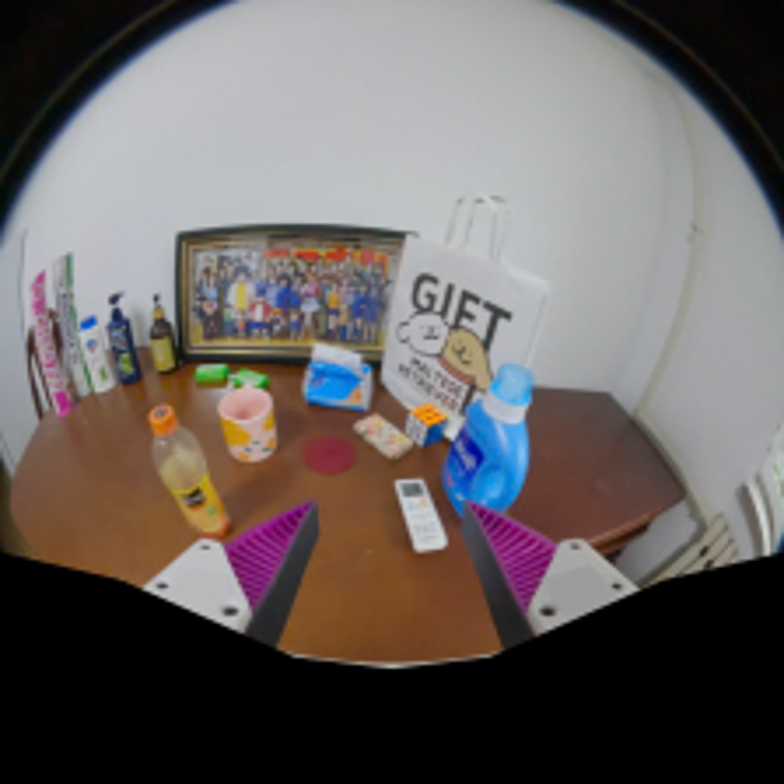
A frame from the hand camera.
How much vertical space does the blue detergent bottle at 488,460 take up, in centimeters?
25.0 centimeters

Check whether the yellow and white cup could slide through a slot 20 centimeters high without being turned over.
yes

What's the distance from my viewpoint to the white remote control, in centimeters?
40.8 centimeters

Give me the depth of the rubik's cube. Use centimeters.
55.9 centimeters

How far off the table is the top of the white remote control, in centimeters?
3.1 centimeters

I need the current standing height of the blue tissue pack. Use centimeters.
8.2 centimeters

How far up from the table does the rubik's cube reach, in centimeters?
6.6 centimeters

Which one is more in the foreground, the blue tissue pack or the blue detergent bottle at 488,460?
the blue detergent bottle

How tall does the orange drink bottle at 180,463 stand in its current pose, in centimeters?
19.8 centimeters

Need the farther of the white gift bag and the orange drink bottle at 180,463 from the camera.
the white gift bag

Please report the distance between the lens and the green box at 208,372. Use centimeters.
64.2 centimeters

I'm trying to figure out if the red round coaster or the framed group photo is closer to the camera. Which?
the red round coaster

